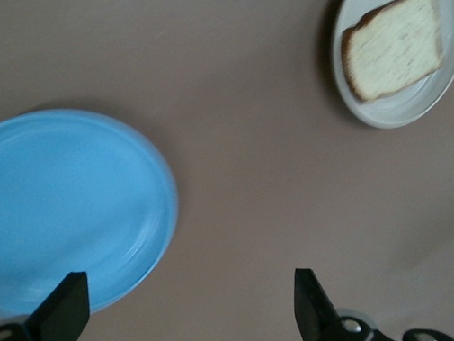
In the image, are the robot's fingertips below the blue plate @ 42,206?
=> Yes.
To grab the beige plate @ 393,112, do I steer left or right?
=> For alignment with the beige plate @ 393,112, the direction of travel is right.
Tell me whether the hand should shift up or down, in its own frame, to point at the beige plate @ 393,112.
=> To aim directly at the beige plate @ 393,112, the end effector must shift, in its own frame, up.
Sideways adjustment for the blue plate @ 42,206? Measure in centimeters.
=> The horizontal offset in the image from the tool tip to the blue plate @ 42,206 is 14.6 centimeters left.
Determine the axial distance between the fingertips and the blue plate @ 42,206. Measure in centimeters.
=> The forward distance from the fingertips along the approach axis to the blue plate @ 42,206 is 14.8 centimeters.
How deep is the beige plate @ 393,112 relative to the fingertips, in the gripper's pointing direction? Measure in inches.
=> The axial distance from the jaws to the beige plate @ 393,112 is 10.5 inches.
